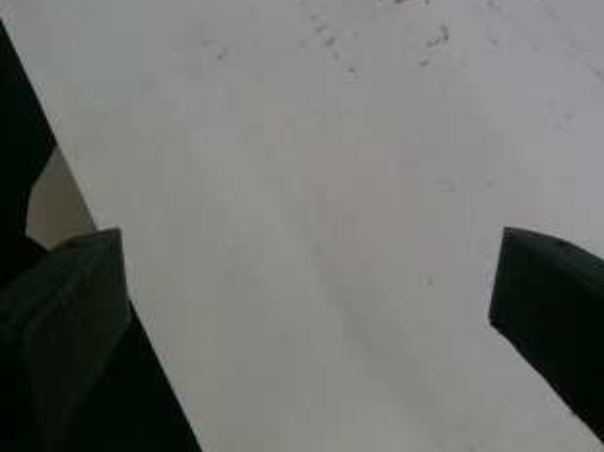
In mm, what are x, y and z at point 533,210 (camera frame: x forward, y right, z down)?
(246, 129, -9)

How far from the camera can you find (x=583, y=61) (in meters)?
0.250

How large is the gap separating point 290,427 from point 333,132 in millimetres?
175

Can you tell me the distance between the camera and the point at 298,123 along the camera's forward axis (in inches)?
10.13

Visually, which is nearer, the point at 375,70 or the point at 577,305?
the point at 577,305

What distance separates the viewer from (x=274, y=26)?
262mm

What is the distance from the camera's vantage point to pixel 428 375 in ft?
0.797

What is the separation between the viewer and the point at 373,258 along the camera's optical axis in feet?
0.817

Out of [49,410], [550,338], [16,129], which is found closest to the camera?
[49,410]

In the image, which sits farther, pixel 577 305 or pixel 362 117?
pixel 362 117

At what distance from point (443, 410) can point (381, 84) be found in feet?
0.626

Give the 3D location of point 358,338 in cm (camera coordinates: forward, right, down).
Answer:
(24.7, 3.2, 6.5)

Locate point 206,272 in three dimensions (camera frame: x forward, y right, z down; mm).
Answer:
(254, -58, 28)

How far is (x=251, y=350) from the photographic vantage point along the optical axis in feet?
0.819

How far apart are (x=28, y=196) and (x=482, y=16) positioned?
1.304ft

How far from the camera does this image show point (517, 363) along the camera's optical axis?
241 mm

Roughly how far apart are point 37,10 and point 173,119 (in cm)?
12.8

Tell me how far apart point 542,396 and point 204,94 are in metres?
0.262

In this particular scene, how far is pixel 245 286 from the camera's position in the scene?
252mm

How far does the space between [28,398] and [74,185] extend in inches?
14.29

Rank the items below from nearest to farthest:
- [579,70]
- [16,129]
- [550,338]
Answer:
[550,338] → [579,70] → [16,129]

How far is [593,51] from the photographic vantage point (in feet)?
0.820

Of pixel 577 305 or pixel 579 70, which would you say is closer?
pixel 577 305
